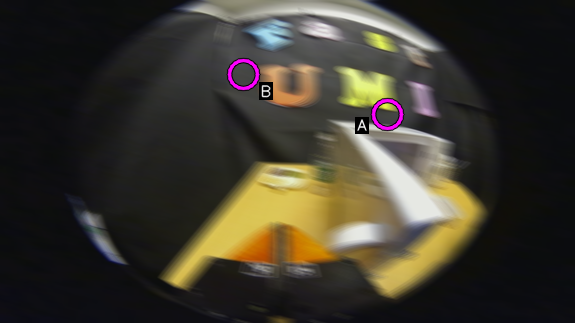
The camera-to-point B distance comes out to 62 cm.
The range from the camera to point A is 64 cm.
